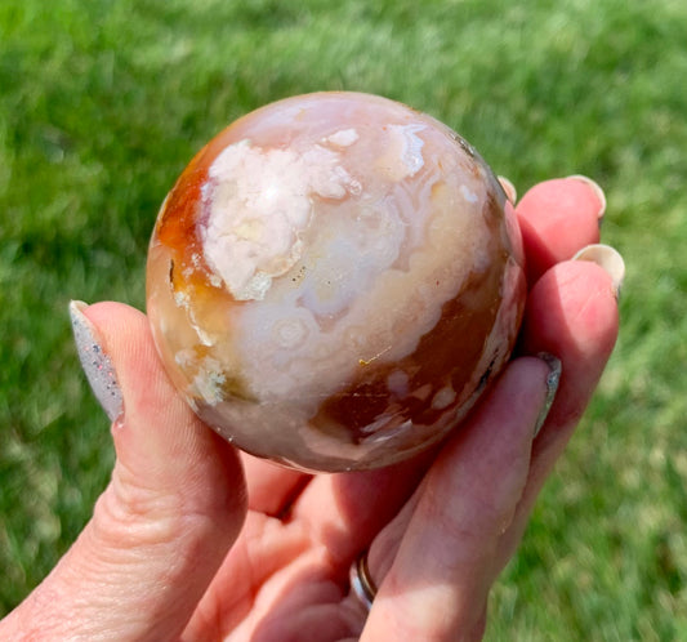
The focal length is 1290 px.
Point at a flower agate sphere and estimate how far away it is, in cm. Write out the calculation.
Pixel: (335, 281)
Opposite edges: (217, 431), (451, 132)
Span in pixels = sqrt((451 - 217)**2 + (431 - 132)**2) = 380 px
Real span ~ 5.4 cm
Depth = focal length * real span / span in pixels = 1290 * 5.4 / 380 = 18.3 cm
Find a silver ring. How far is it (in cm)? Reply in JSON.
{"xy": [362, 580], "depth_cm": 22.7}
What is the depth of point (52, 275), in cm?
29.7
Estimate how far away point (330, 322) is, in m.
0.178
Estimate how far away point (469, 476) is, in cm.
18.9
